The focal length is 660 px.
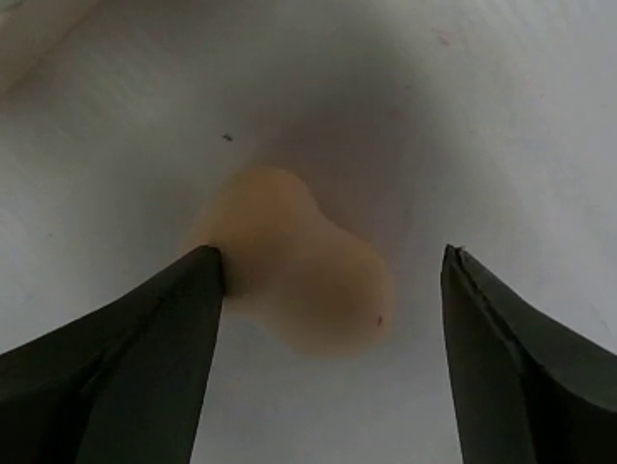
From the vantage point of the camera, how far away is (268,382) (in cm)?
20.4

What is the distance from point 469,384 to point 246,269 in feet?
0.198

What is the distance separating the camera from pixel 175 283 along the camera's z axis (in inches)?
4.70

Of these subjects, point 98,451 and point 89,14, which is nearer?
point 98,451

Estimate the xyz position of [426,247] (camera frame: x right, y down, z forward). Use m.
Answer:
(0.032, 0.004, 0.180)

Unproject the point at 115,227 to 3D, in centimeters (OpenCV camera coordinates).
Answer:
(-5.2, -0.1, 18.1)

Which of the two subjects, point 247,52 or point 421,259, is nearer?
point 247,52

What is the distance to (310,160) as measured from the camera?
0.169m

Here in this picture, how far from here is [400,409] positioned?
207mm

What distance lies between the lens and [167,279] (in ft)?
0.397

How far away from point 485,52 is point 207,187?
0.078m

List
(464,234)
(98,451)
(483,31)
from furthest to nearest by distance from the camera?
(464,234) > (483,31) > (98,451)

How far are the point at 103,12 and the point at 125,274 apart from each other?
0.235 feet

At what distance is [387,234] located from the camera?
178 mm

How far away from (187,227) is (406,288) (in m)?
0.063

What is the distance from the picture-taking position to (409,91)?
0.523 feet

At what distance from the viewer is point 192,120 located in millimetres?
166

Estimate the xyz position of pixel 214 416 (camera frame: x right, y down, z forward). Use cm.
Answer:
(-2.9, 5.7, 21.1)

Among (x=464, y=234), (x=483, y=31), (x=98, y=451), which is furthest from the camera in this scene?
(x=464, y=234)

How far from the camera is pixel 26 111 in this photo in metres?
0.167

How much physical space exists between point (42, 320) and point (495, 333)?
0.146 metres

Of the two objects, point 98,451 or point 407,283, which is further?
point 407,283

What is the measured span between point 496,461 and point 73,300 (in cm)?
13.8
